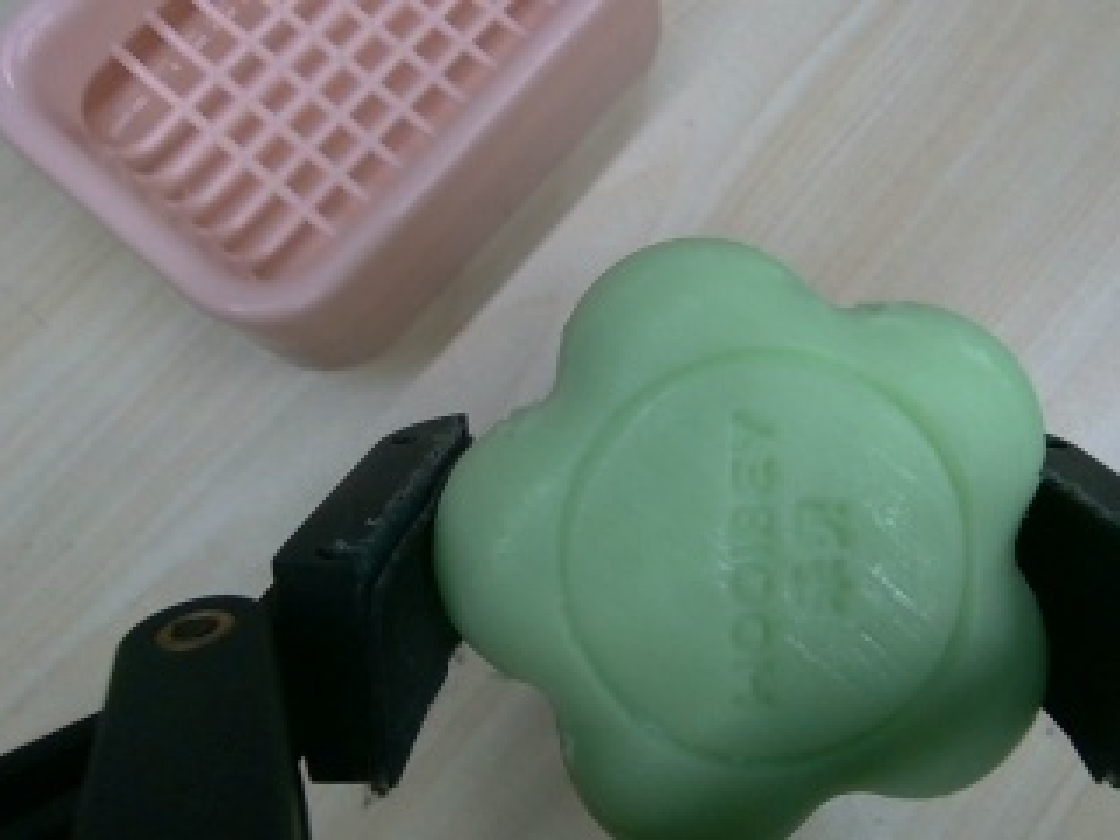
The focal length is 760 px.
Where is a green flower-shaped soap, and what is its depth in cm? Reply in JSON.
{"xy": [726, 533], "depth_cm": 6.9}
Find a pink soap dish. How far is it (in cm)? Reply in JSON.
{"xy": [302, 145], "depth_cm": 16.0}
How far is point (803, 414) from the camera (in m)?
0.069
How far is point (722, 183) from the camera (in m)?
0.175
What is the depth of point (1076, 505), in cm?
7.7
